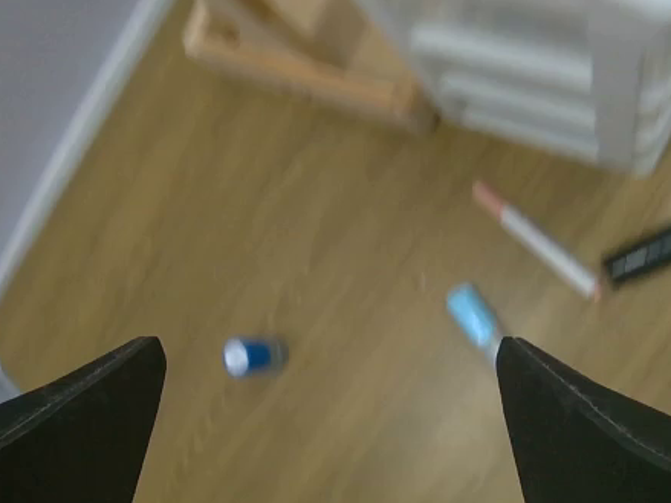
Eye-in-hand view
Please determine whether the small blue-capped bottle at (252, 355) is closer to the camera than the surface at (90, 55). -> Yes
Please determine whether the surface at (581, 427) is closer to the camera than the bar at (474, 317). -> Yes
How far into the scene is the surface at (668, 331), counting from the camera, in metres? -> Approximately 0.40 m.
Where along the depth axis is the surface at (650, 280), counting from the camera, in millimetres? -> 411 mm.
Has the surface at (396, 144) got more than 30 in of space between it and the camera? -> No
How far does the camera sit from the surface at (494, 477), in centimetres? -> The surface at (494, 477) sits about 44 cm away.
